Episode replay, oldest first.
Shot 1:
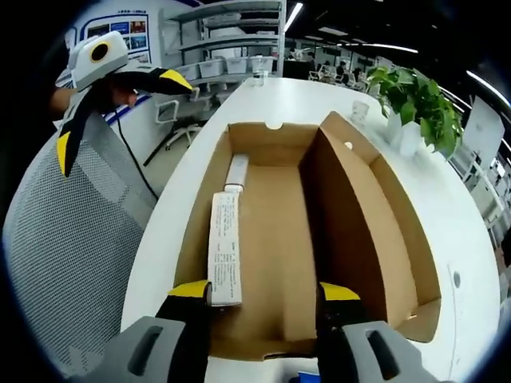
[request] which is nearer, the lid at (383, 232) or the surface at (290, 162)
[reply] the lid at (383, 232)
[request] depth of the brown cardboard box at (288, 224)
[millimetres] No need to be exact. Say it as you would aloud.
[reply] two hundred thirty-one millimetres
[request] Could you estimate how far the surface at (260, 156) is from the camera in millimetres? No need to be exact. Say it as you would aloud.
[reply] two hundred ninety-three millimetres
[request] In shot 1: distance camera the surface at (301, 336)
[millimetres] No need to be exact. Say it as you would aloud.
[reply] one hundred thirty-eight millimetres
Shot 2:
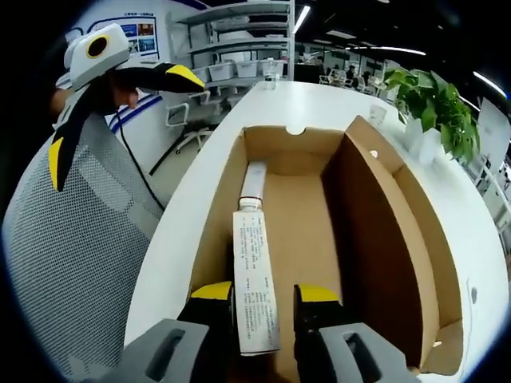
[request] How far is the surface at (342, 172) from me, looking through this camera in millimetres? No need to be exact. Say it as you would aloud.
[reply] two hundred twenty-four millimetres
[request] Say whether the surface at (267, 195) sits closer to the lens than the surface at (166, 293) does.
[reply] no
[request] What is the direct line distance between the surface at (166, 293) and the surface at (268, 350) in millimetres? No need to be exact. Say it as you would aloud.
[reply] one hundred forty-three millimetres
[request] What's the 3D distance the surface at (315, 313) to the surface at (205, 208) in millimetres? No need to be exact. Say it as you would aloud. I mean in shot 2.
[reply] two hundred eight millimetres
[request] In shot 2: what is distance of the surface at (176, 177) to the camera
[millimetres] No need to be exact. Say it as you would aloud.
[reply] one thousand five hundred eight millimetres
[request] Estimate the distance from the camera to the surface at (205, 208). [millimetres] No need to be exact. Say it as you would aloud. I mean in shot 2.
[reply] two hundred thirty-nine millimetres
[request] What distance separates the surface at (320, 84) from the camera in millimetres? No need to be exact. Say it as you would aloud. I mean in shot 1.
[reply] one thousand eighty-six millimetres
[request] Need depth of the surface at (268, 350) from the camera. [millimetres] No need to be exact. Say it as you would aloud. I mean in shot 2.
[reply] seventy-four millimetres
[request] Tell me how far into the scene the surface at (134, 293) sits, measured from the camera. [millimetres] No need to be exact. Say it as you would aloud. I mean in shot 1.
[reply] one hundred fifty-five millimetres
